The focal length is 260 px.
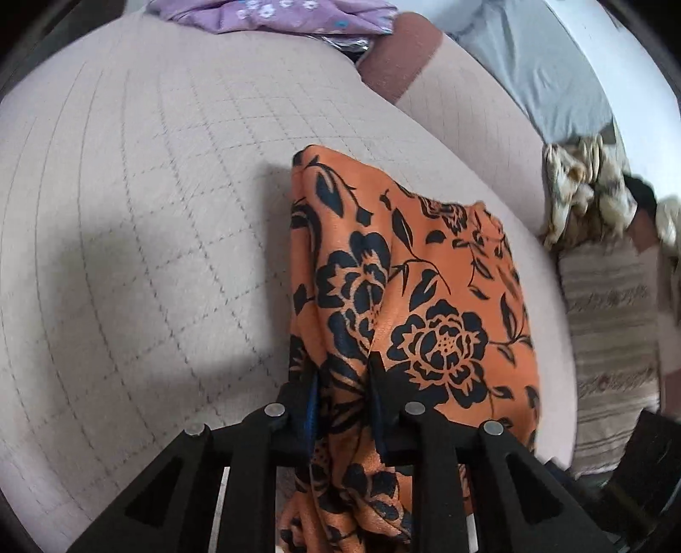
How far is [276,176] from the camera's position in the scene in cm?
18.2

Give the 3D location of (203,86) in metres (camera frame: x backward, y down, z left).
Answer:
(-0.172, -0.199, 0.132)

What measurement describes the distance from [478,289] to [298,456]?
0.17 metres

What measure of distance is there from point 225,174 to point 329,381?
151mm

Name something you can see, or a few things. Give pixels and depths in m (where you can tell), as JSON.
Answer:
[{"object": "striped cloth", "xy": [609, 332]}, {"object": "quilted beige bed", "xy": [128, 213], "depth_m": 0.113}]

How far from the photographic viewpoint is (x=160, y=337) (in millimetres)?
107

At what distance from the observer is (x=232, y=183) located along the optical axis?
159 millimetres

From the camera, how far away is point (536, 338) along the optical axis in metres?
0.34

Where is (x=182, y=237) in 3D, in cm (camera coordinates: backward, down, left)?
(-13.0, -3.1, 9.0)

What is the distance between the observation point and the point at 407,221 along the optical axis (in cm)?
17.6

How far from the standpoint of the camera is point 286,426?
74 mm

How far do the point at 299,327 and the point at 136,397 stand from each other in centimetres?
9.1

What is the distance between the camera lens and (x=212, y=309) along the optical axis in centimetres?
12.8

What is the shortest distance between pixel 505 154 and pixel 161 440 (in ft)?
2.36

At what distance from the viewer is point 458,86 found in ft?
1.20

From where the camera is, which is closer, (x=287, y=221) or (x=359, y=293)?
(x=359, y=293)

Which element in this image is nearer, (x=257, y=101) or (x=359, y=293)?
(x=359, y=293)

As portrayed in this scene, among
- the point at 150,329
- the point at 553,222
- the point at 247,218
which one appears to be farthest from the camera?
the point at 553,222
